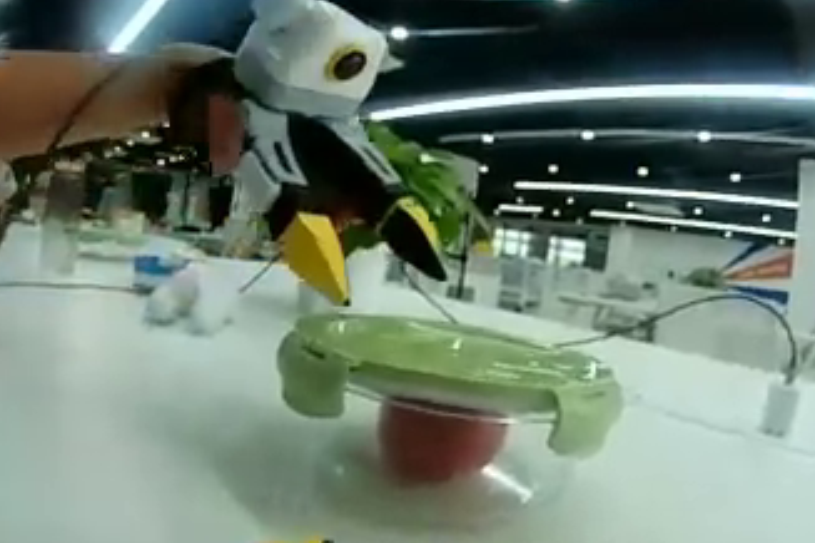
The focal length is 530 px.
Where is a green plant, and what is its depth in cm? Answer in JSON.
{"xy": [427, 170], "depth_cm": 75.3}
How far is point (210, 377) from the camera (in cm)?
40.1
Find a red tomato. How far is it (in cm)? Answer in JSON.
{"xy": [432, 444], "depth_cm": 26.4}
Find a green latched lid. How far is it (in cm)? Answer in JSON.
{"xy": [459, 374], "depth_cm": 20.9}
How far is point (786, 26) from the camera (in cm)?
254.7
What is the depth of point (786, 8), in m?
2.381
